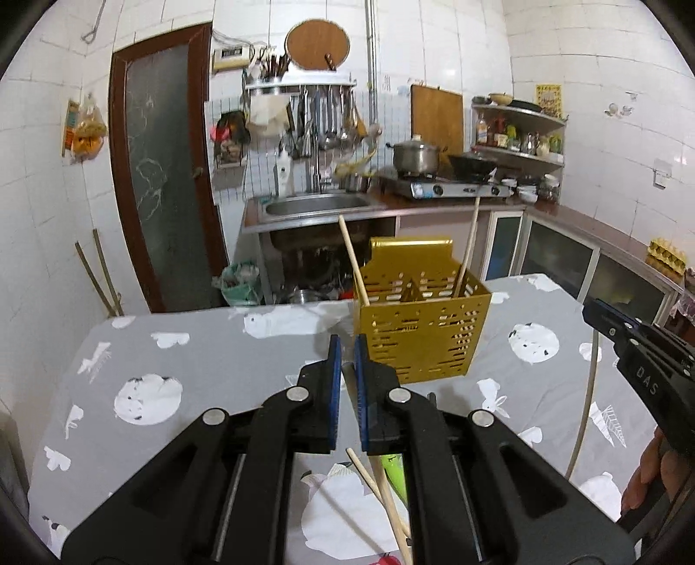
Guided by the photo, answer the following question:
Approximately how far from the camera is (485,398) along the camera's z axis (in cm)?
28.2

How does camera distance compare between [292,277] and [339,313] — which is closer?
[339,313]

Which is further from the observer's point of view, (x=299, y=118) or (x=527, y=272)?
(x=527, y=272)

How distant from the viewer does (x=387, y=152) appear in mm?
1482

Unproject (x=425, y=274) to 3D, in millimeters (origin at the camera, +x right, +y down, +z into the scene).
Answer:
(98, -4, 331)

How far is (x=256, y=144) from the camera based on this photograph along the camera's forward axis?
1260mm

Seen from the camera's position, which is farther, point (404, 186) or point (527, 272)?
point (527, 272)

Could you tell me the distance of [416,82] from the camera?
1.34 meters

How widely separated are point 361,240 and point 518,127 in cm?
158.1

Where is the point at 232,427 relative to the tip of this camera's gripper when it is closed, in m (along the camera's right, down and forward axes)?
(-0.034, 0.010, -0.065)

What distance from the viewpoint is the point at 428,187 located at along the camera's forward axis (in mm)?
1137

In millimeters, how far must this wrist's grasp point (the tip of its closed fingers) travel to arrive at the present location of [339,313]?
309

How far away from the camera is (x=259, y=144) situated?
126.4 cm

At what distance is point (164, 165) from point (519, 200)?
6.957 feet

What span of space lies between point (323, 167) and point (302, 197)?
9.52 inches

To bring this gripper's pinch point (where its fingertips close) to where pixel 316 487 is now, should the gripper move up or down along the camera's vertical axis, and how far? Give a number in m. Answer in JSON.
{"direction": "down", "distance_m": 0.169}

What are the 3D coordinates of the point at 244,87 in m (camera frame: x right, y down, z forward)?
(-0.544, -0.998, 1.072)

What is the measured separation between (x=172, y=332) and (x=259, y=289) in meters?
0.85

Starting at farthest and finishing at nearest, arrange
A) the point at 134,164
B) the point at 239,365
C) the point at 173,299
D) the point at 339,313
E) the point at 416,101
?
the point at 173,299 > the point at 416,101 > the point at 134,164 > the point at 339,313 > the point at 239,365

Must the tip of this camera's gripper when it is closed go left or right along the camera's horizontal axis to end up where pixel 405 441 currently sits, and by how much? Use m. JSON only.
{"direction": "right", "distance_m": 0.017}

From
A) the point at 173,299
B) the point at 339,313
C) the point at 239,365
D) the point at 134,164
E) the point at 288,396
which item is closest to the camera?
the point at 288,396

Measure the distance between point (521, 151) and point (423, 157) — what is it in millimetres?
928

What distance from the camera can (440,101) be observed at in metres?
1.42

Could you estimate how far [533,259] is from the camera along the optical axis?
134.9cm

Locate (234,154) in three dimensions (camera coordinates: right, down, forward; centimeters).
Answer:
(-53.6, -58.0, 109.9)

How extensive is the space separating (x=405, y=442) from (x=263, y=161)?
1.50 m

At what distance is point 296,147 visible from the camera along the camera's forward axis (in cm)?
127.8
